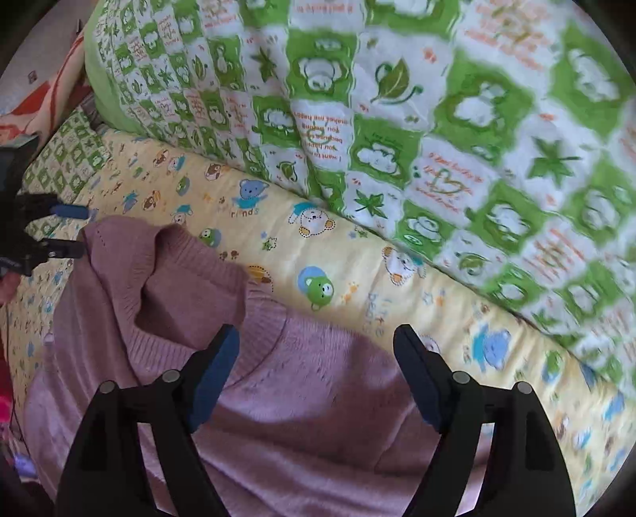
How far does the sweater at pixel (298, 398) sit from the spot at pixel (379, 127), in metres? Round it. Use a full sentence.
=> The 3D distance between the spot at pixel (379, 127) and the sweater at pixel (298, 398) comes to 0.16 m.
For this photo, is the yellow sheet at pixel (338, 259) or the thick green-and-white patterned quilt at pixel (437, 139) closer to the camera? Use a full sentence.
=> Of the yellow sheet at pixel (338, 259) and the thick green-and-white patterned quilt at pixel (437, 139), nearest the camera position is the thick green-and-white patterned quilt.
If you stretched a string from the spot at pixel (160, 315) straight to the yellow sheet at pixel (338, 259), how long would it be, in metres? Round it. Use a full sentence.
=> The real-world distance between the spot at pixel (160, 315) and the yellow sheet at pixel (338, 259) is approximately 0.14 m.
I'd like the distance from the camera to the spot at pixel (469, 356). Use metres. Round it. Use a full sentence.
=> The spot at pixel (469, 356) sits 0.13 m from the camera.
the camera and the sweater at pixel (298, 398) less than 0.1 m apart? Yes or no?
=> no
